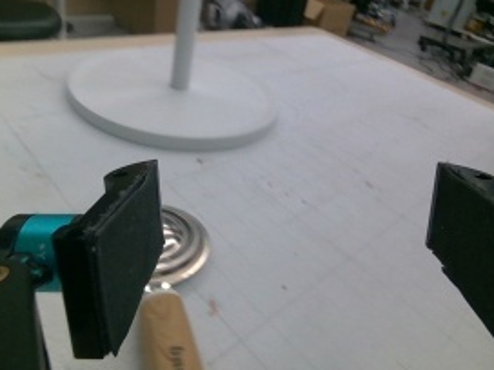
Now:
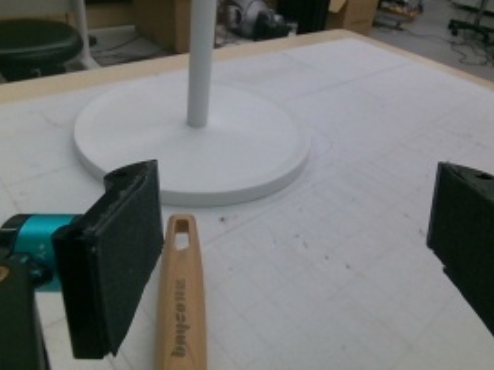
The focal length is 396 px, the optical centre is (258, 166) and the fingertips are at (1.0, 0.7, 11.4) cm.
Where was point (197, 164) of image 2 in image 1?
[178, 117]
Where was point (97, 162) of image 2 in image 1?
[91, 108]
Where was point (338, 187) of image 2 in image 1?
[300, 146]
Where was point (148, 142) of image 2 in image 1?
[135, 97]
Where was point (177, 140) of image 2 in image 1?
[161, 98]
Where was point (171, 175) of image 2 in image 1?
[156, 122]
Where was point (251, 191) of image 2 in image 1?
[224, 140]
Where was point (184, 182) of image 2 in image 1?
[167, 128]
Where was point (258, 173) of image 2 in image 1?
[232, 128]
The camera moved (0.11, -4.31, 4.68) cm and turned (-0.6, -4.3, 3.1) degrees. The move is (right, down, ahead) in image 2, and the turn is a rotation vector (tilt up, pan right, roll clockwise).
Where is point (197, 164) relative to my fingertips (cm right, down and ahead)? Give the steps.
Same point in image 1: (178, 117)
Lens distortion: small
With the camera's turn undone = (178, 117) rotated by (0.6, 4.3, -3.1) degrees = (206, 117)
Disparity in y = 117 - 164 = -47 px
Pixels from centre = 117 - 166 = -49 px
Depth = (focal length · move down - pixels from centre · move ahead) / disparity = (396 · (-4.31) - (-49) · 4.68) / (-47) = (-1706.76 - (-229.32)) / (-47) = -1477.44 / (-47) = 31.4 cm
Right of the camera = (x - centre x) · depth / focal length = (197 - 258) · 31.4 / 396 = -4.8 cm
Down from the camera = (y - centre y) · depth / focal length = (164 - 166) · 31.4 / 396 = -0.2 cm
From the fingertips = (right, down, depth) - fingertips = (-4.8, -0.2, 31.4) - (1.0, 0.7, 11.4) = (-5.8, -0.9, 20.0) cm
Between the fingers? no
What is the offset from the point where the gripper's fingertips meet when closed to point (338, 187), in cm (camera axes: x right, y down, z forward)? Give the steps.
Same point in image 1: (300, 146)
Lens distortion: small
With the camera's turn undone = (300, 146) rotated by (0.6, 4.3, -3.1) degrees = (329, 139)
Disparity in y = 139 - 187 = -48 px
Pixels from centre = 139 - 166 = -27 px
Depth = (focal length · move down - pixels from centre · move ahead) / disparity = (396 · (-4.31) - (-27) · 4.68) / (-48) = (-1706.76 - (-126.36)) / (-48) = -1580.4 / (-48) = 32.9 cm
Right of the camera = (x - centre x) · depth / focal length = (338 - 258) · 32.9 / 396 = 6.6 cm
Down from the camera = (y - centre y) · depth / focal length = (187 - 166) · 32.9 / 396 = 1.7 cm
From the fingertips = (right, down, depth) - fingertips = (6.6, 1.7, 32.9) - (1.0, 0.7, 11.4) = (5.6, 1.0, 21.5) cm
Between the fingers? no
